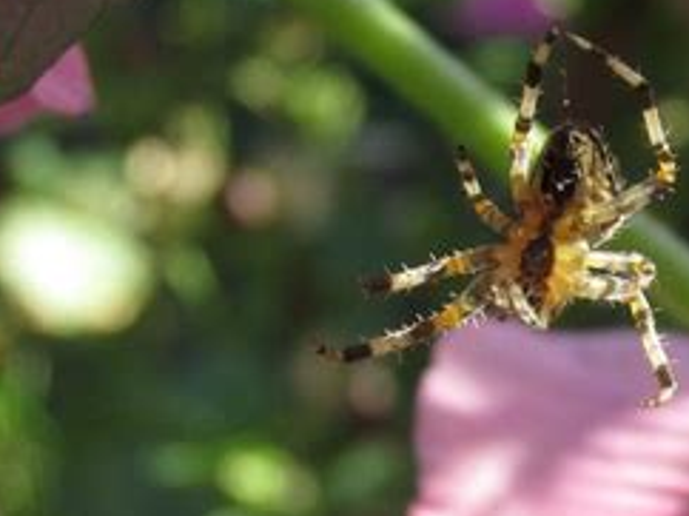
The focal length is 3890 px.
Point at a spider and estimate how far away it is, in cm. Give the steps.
Position in the image: (548, 229)
Edge pixels: (357, 360), (656, 109)
Apparent size = √((656 - 357)² + (360 - 109)²) = 390 px
Actual size ≈ 2.3 cm
Distance = focal length × actual size / apparent size = 3890 × 2.3 / 390 = 22.9 cm
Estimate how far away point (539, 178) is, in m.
0.23
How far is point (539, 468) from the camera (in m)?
0.28
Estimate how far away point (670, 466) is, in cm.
27.9
